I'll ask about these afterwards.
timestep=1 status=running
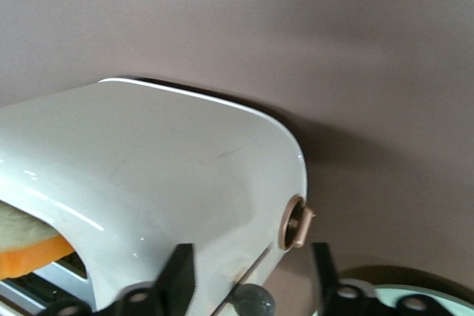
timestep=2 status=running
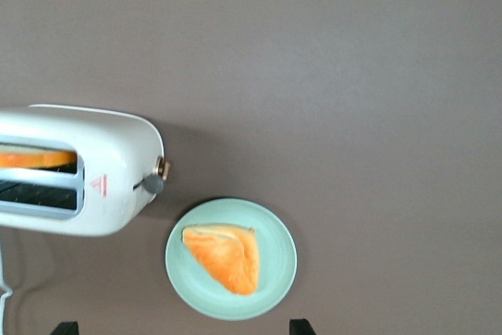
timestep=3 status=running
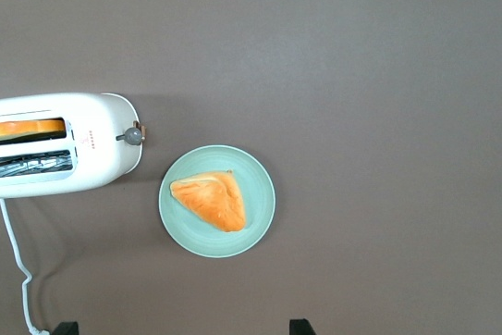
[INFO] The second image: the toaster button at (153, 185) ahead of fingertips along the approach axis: 26.6 cm.
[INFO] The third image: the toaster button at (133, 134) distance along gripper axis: 34.4 cm.
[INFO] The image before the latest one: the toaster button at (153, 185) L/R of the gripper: Left.
